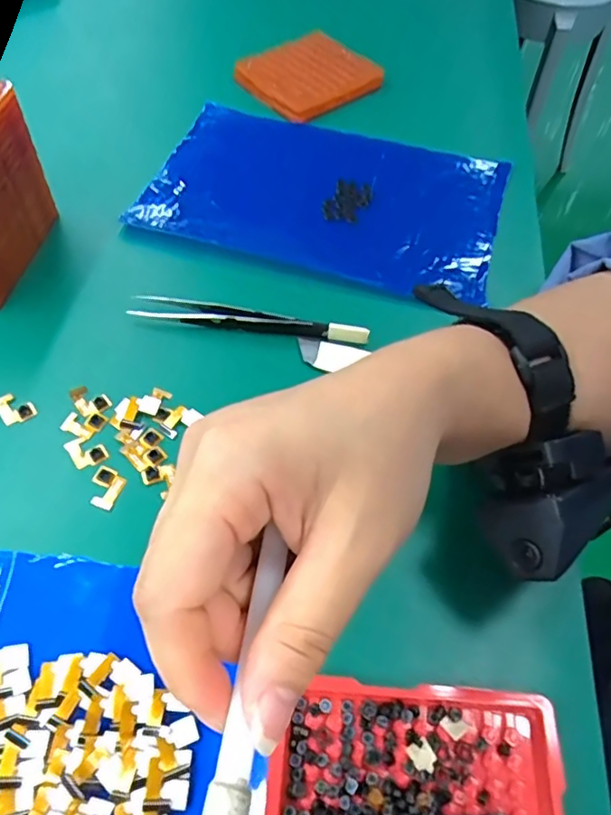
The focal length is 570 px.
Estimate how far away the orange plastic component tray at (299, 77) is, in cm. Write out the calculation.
Edges: (234, 72), (383, 79)
Real size across the view ≈ 11.8 cm
Size in pixels = sqrt((383 - 234)^2 + (79 - 72)^2) = 149 px
Distance from the camera = focal length * real size / size in pixels = 570 * 11.8 / 149 = 45.1 cm
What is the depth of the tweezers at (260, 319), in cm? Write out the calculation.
Edges: (128, 309), (369, 338)
Real size across the view ≈ 13.0 cm
Size in pixels = sqrt((369 - 128)^2 + (338 - 309)^2) = 243 px
Distance from the camera = focal length * real size / size in pixels = 570 * 13.0 / 243 = 30.5 cm
